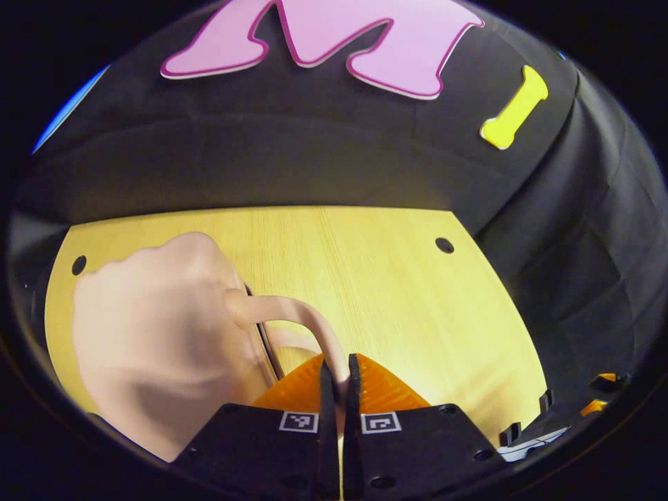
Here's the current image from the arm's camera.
[request] Does the point at (202, 146) appear closer to the camera than the point at (252, 197) in this picture? Answer yes or no.
[reply] yes
[request] If I'm looking through this camera, how far away is the point at (286, 391)? Give it in inches. Number only.
[reply] 3.3
[request] How far into the scene is the point at (390, 215), counting from the camera? Give it in inches. Number only.
[reply] 20.4
